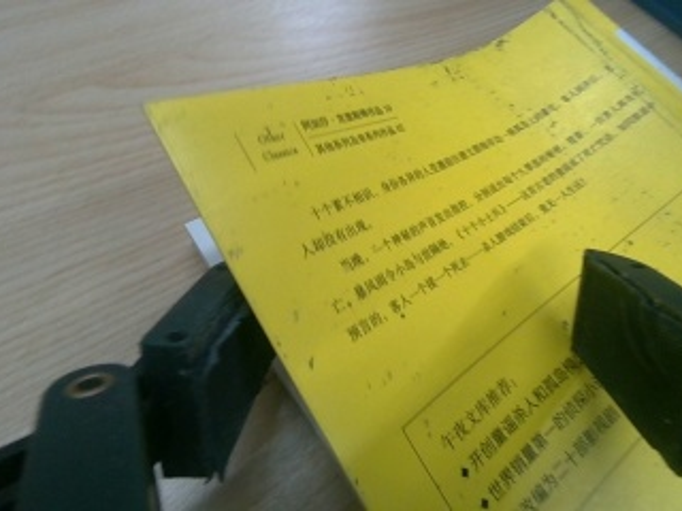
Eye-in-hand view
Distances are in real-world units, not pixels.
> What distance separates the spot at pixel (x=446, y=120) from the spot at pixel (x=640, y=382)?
8.1 cm
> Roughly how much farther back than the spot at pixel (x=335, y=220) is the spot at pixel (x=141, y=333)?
2.6 cm
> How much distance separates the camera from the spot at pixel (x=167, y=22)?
17.5 cm
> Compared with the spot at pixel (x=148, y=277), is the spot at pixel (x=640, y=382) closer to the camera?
yep
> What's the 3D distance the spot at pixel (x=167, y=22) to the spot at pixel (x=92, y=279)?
10.6 cm
